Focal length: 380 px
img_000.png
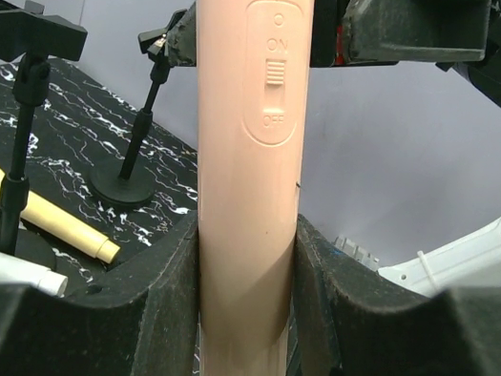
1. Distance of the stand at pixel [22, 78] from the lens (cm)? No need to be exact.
29 cm
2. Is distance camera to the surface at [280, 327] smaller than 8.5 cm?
no
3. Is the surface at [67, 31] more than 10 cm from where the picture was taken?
yes
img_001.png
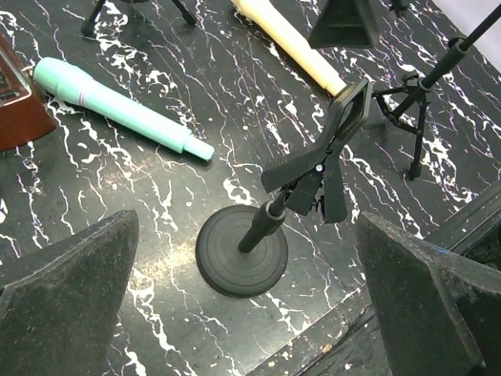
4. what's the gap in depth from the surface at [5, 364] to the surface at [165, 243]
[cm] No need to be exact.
36 cm
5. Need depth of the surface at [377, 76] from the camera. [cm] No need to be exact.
61 cm
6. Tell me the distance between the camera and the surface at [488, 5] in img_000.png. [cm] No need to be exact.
14 cm
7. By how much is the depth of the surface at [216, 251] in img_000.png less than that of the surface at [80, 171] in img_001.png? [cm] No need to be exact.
33 cm
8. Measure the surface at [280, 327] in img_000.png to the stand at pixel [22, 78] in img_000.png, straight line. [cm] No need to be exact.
28 cm
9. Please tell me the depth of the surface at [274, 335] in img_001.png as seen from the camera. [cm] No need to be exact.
42 cm
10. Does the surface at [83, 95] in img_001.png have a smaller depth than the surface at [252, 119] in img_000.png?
no
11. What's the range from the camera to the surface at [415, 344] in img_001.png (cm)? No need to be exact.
10 cm
